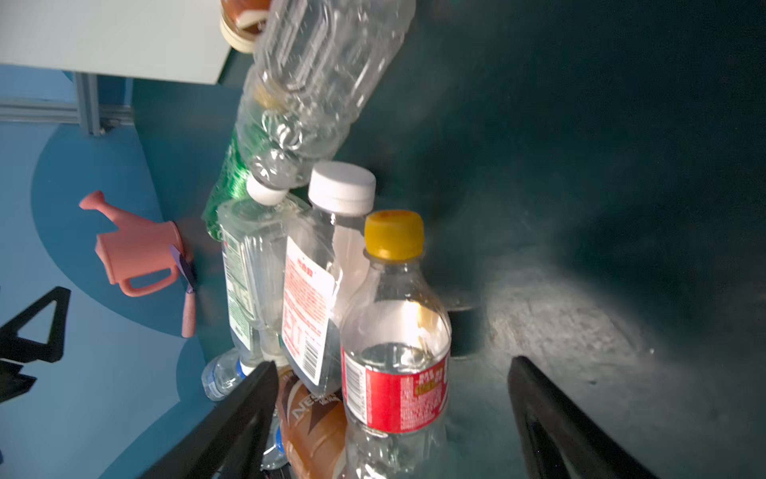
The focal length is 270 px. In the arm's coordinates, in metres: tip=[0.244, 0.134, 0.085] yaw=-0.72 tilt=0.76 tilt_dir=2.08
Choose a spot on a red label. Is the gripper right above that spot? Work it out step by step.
Red label: at (397, 403)
Where the gripper would land: (471, 293)
Gap right in the image ≈ -0.009 m
Gap up in the image ≈ -0.035 m
Image right, in the arm's axes = (cos(yaw), sin(yaw)) = (cos(-0.72), sin(-0.72)) = (0.752, -0.659)
Image up, in the arm's axes = (-sin(yaw), cos(yaw)) = (0.659, 0.752)
Move = gap right * image right + gap up * image up = -0.009 * (0.752, -0.659) + (-0.035) * (0.659, 0.752) = (-0.030, -0.020) m
Target = tip + move = (0.244, 0.134) + (-0.030, -0.020) = (0.214, 0.114) m
Distance to move = sqrt((-0.030)^2 + (-0.020)^2) = 0.036 m
Lined up (within 0.02 m)? 0.036 >= 0.02, so no
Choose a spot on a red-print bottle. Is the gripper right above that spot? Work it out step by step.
Red-print bottle: at (395, 330)
Where the gripper would land: (471, 293)
Gap right in the image ≈ -0.017 m
Gap up in the image ≈ -0.006 m
Image right, in the arm's axes = (cos(yaw), sin(yaw)) = (cos(-0.72), sin(-0.72)) = (0.752, -0.659)
Image up, in the arm's axes = (-sin(yaw), cos(yaw)) = (0.659, 0.752)
Move = gap right * image right + gap up * image up = -0.017 * (0.752, -0.659) + (-0.006) * (0.659, 0.752) = (-0.017, 0.007) m
Target = tip + move = (0.244, 0.134) + (-0.017, 0.007) = (0.227, 0.141) m
Distance to move = sqrt((-0.017)^2 + 0.007^2) = 0.018 m
Lined up (within 0.02 m)? 0.018 < 0.02, so yes
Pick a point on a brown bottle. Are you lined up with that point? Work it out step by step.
Brown bottle: at (312, 420)
Where the gripper would land: (471, 293)
Gap right in the image ≈ -0.113 m
Gap up in the image ≈ -0.134 m
Image right, in the arm's axes = (cos(yaw), sin(yaw)) = (cos(-0.72), sin(-0.72)) = (0.752, -0.659)
Image up, in the arm's axes = (-sin(yaw), cos(yaw)) = (0.659, 0.752)
Move = gap right * image right + gap up * image up = -0.113 * (0.752, -0.659) + (-0.134) * (0.659, 0.752) = (-0.173, -0.026) m
Target = tip + move = (0.244, 0.134) + (-0.173, -0.026) = (0.071, 0.108) m
Distance to move = sqrt((-0.173)^2 + (-0.026)^2) = 0.175 m
Lined up (within 0.02 m)? 0.175 >= 0.02, so no
